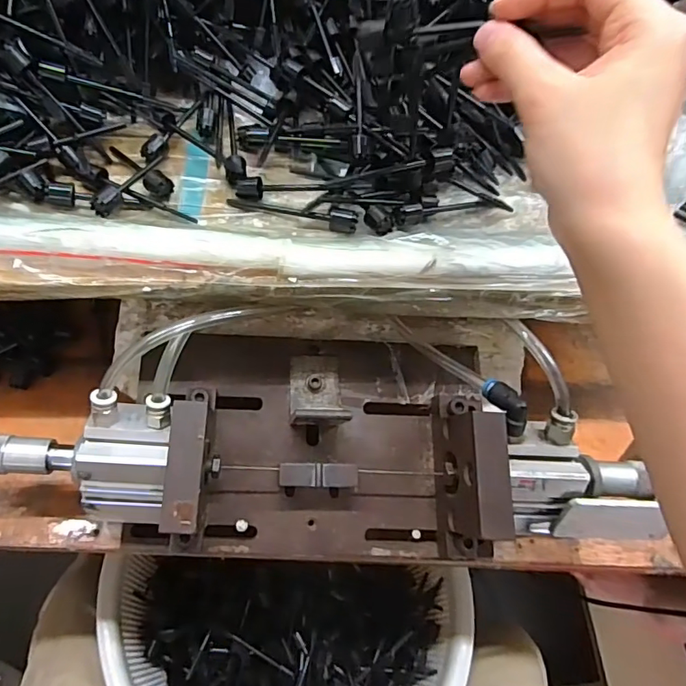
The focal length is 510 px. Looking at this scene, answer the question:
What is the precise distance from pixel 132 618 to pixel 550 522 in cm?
41.6

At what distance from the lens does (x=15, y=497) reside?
0.337 metres

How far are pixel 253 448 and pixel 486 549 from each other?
0.173m

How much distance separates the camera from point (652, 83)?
8.08 inches

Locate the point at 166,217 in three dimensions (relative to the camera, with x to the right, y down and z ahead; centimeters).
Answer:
(-11.3, -8.0, 31.1)

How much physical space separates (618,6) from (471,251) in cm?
13.2

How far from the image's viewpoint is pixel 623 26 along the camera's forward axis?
214 millimetres

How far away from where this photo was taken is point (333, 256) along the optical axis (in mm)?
298

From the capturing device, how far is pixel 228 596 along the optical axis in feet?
1.638

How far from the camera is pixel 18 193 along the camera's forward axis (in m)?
0.295

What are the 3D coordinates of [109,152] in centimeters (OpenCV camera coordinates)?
(-16.2, -13.2, 33.2)

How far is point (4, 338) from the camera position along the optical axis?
0.379m

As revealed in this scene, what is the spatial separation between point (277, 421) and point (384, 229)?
5.88 inches

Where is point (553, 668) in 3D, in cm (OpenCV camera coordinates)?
(35.7, 56.0, 95.3)

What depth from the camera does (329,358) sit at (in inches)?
14.71

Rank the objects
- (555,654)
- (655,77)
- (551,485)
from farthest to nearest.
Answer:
(555,654) → (551,485) → (655,77)

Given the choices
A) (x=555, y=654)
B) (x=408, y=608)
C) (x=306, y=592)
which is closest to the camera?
(x=306, y=592)

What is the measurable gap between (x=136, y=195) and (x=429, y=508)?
0.936 ft

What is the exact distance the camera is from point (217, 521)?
1.101ft

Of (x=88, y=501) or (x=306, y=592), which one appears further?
(x=306, y=592)

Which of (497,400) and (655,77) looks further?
(497,400)

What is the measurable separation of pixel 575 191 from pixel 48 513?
36.9 cm

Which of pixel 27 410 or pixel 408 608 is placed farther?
pixel 408 608
